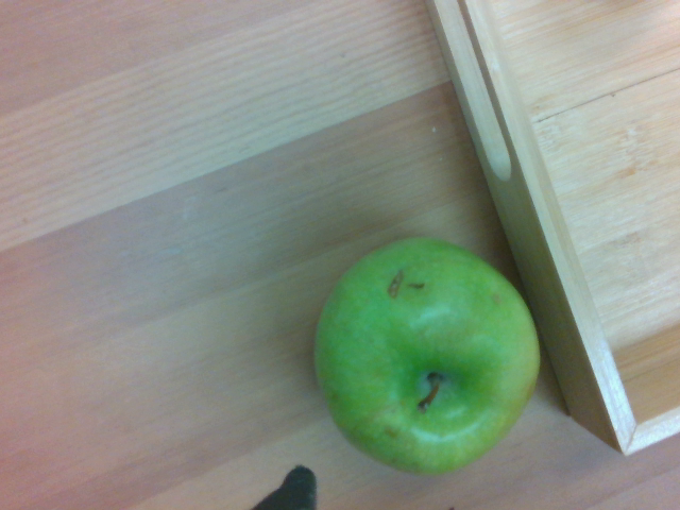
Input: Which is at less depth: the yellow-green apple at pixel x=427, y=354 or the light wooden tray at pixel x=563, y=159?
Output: the yellow-green apple
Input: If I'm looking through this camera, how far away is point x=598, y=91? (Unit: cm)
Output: 24.7 cm
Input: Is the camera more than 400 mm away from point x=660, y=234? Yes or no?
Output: no
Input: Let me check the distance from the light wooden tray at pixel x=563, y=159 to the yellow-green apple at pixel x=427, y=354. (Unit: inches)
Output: 4.3 in
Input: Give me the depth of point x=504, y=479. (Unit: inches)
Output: 9.8 in
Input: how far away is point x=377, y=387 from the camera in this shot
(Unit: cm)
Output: 18.0 cm
